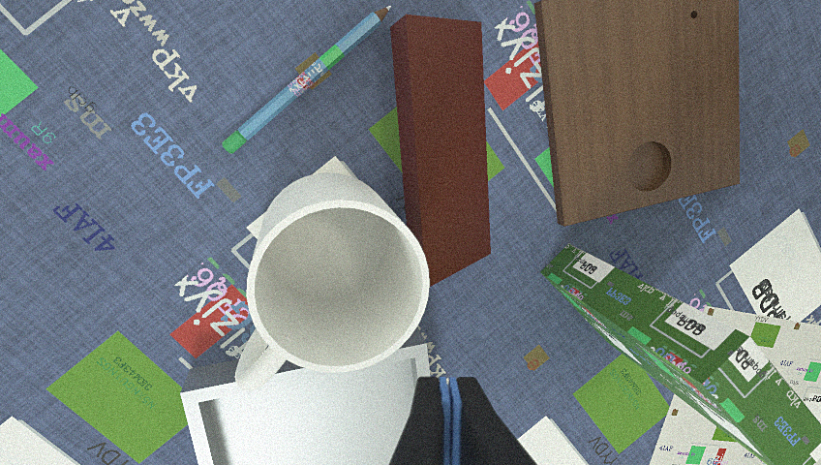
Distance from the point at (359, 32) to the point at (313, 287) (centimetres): 14.0
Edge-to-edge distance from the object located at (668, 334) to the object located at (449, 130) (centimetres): 3.6
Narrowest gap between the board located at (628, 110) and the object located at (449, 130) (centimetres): 3.2
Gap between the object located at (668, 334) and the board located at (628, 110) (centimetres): 1.4
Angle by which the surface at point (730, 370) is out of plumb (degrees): 90
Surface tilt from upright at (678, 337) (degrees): 0
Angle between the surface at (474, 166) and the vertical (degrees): 50
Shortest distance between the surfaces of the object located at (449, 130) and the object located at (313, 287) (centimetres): 0.8
